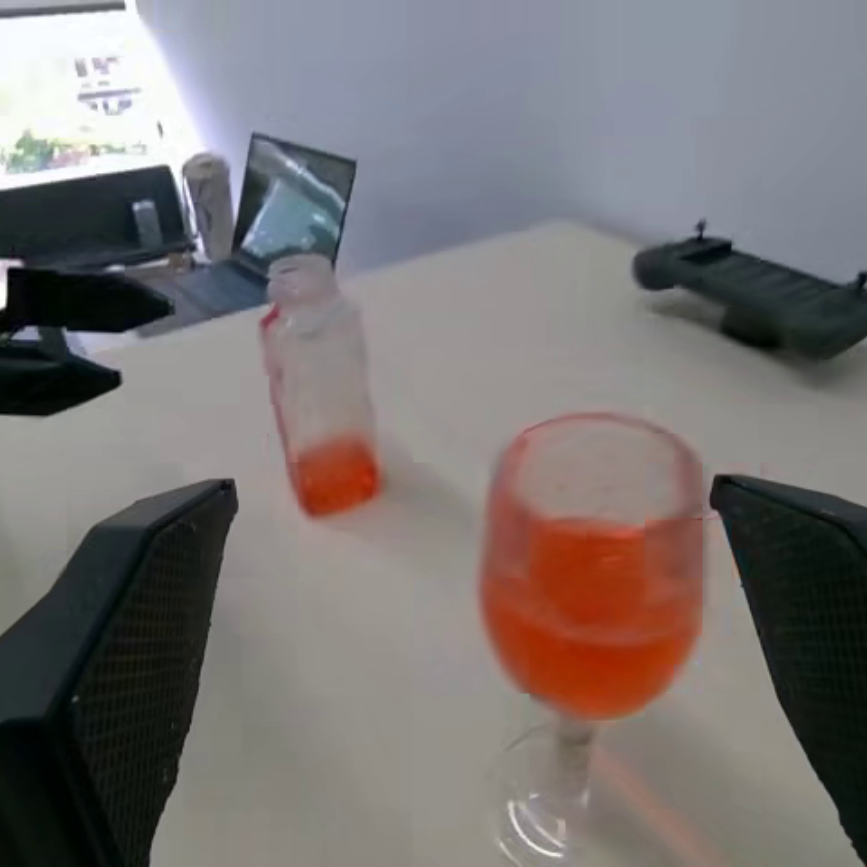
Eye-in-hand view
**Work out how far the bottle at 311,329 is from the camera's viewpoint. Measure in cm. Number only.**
37.1

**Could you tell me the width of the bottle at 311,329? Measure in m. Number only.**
0.054

